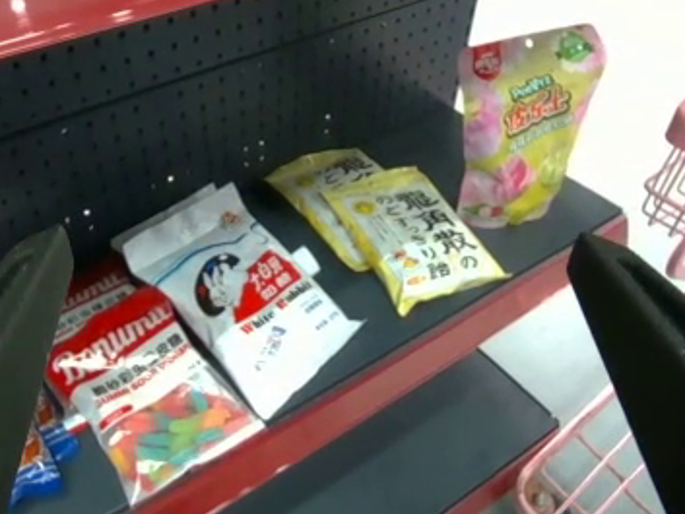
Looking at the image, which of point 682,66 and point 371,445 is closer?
point 371,445

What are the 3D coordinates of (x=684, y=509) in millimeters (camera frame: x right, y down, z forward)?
(50, 38, 99)

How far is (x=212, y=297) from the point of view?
1.892ft

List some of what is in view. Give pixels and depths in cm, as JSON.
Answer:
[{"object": "snack bags", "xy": [239, 299], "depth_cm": 58.2}]

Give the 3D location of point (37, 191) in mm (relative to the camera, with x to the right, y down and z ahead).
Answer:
(-290, -63, 586)

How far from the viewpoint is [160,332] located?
53.9 cm

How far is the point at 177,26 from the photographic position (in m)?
0.592

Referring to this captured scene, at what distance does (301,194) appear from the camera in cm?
72.9

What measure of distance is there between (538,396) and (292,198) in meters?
0.589

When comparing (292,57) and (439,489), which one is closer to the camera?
(292,57)

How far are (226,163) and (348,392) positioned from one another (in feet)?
0.986

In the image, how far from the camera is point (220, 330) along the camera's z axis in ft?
1.841

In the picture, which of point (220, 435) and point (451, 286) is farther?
point (451, 286)

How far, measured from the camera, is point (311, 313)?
23.47 inches

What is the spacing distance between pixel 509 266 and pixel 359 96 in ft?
0.908

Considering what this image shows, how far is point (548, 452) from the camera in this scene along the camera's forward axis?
92.7 centimetres

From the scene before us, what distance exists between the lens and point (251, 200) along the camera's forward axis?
0.742 metres

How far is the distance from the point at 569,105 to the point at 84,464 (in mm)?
586
